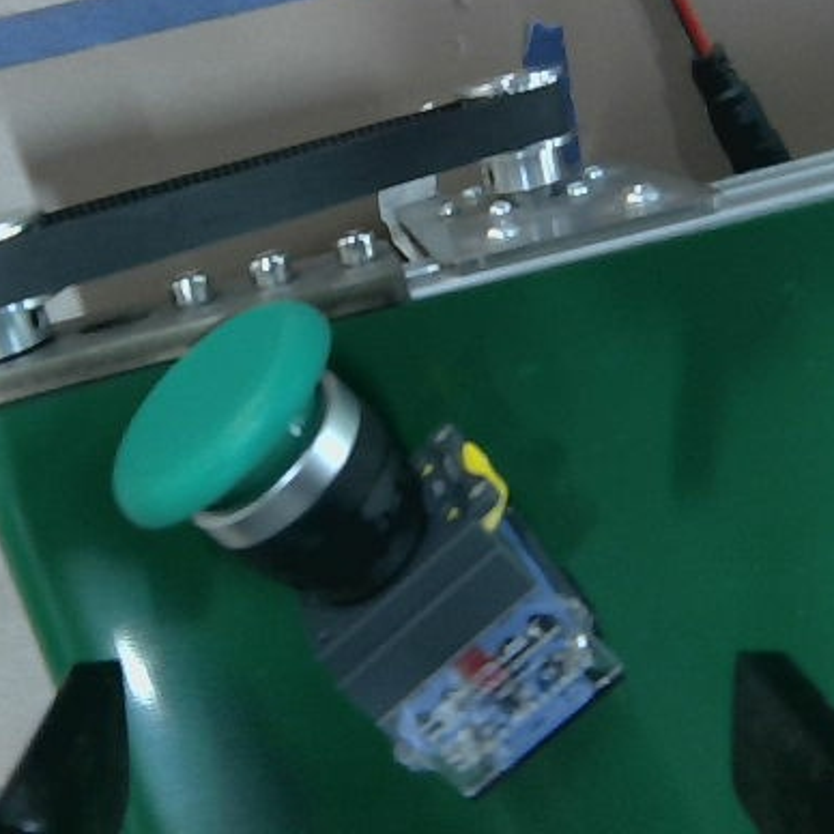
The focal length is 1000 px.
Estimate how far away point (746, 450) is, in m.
0.17
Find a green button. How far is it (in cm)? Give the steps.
Location: (231, 415)
Opposite edges: (128, 518), (326, 320)
Size in pixels = sqrt((326 - 128)**2 + (518 - 320)**2) = 280 px
Physical size ~ 4.0 cm
Depth = focal length * physical size / size in pixels = 1000 * 4.0 / 280 = 14.3 cm
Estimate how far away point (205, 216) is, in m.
0.17
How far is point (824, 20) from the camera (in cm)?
22.6
